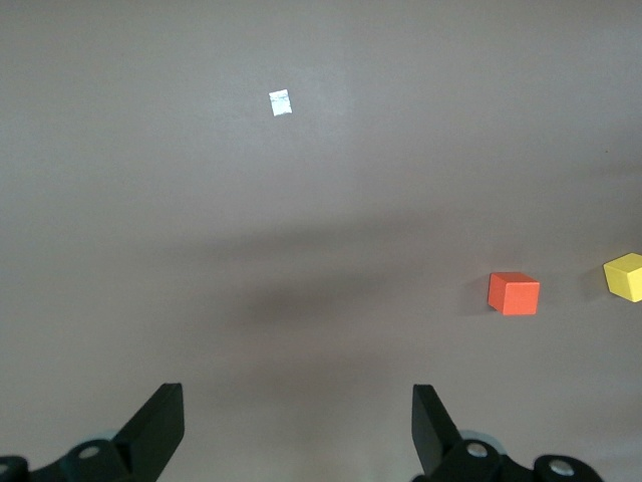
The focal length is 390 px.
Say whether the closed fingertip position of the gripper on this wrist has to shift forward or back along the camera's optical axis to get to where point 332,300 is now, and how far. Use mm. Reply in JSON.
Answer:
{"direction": "forward", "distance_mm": 413}

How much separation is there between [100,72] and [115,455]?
52.7cm

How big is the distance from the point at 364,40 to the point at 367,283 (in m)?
0.331

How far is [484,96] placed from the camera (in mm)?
528

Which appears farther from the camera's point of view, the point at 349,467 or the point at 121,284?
the point at 349,467

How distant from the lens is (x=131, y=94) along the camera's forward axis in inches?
19.60

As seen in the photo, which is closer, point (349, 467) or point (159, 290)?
point (159, 290)

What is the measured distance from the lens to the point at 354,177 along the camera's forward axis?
541mm

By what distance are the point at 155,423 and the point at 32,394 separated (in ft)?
2.012

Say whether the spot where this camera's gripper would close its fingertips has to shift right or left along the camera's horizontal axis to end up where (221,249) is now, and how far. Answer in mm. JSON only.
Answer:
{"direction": "left", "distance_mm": 135}

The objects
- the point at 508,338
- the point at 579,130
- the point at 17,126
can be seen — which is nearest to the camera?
the point at 17,126

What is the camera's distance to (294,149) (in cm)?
52.7

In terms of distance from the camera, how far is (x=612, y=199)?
574 millimetres

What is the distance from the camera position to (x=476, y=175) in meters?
0.552

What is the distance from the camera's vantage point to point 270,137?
52.2 centimetres

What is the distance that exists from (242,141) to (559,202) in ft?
1.527

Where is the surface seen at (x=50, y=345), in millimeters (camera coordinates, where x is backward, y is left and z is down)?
(-562, 399, 147)

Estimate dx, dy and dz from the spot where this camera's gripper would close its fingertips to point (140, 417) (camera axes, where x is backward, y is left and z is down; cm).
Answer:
(4.3, 4.7, -0.8)

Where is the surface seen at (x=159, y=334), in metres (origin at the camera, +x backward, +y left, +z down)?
(-0.570, 0.242, 0.132)

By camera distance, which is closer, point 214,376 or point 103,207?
point 103,207

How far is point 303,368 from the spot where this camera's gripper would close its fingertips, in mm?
452

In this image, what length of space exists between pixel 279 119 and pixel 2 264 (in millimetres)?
430

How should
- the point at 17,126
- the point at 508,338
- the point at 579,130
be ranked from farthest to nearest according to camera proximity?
the point at 508,338, the point at 579,130, the point at 17,126

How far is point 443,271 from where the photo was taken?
0.580 metres

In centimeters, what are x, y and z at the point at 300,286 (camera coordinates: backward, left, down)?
(-56.9, 3.5, 6.0)

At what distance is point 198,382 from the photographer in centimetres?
59.0

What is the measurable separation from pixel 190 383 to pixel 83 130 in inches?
15.20
